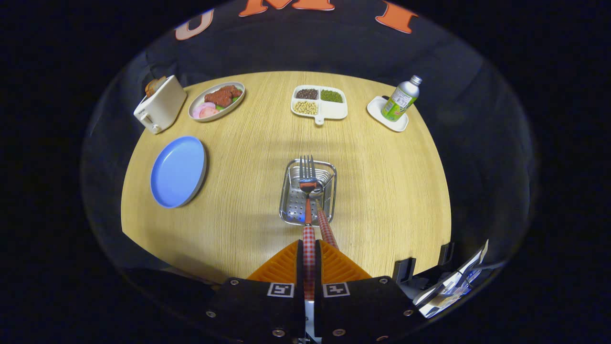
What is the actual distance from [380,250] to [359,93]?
52.4cm

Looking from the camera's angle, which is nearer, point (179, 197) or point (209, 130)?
point (179, 197)

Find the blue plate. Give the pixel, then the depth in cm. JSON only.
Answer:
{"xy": [177, 170], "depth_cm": 30.1}

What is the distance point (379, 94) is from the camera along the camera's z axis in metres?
0.440

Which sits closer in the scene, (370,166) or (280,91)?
(370,166)

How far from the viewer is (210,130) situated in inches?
14.08

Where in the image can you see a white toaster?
[159,111]

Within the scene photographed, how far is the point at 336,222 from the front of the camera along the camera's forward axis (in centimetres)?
29.8

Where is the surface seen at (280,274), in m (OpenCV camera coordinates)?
(-0.019, 0.072, 0.083)

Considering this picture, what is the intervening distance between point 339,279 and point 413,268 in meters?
0.326

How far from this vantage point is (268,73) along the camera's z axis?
46.9 centimetres

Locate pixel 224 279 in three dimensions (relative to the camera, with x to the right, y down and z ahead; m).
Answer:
(-0.187, 0.255, 0.235)

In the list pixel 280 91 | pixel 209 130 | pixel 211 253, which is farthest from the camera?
pixel 280 91

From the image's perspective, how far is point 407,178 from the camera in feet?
1.097

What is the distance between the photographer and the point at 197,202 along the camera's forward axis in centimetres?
28.9

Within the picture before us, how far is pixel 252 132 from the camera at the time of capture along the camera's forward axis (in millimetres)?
359

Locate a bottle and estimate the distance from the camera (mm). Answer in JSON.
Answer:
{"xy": [401, 99], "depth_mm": 285}

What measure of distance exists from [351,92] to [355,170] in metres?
0.320

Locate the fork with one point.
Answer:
(306, 167)

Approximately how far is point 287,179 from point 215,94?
0.413 metres

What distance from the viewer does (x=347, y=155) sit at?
0.346 metres

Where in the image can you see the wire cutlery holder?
[288,196]
